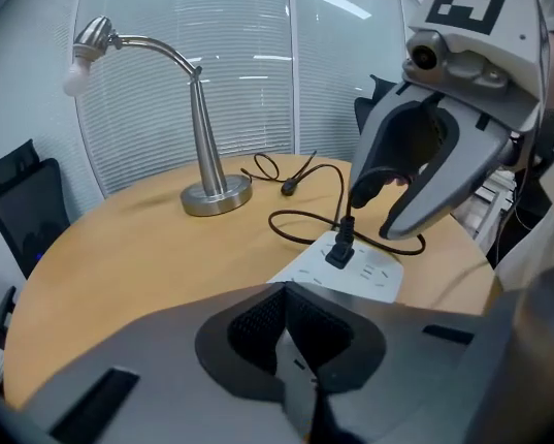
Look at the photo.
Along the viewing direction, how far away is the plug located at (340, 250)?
4.9 in
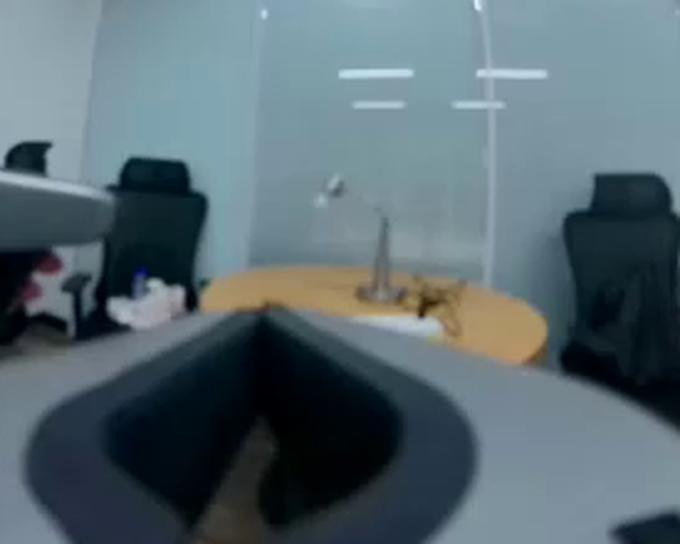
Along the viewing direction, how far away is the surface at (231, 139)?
65.2 in
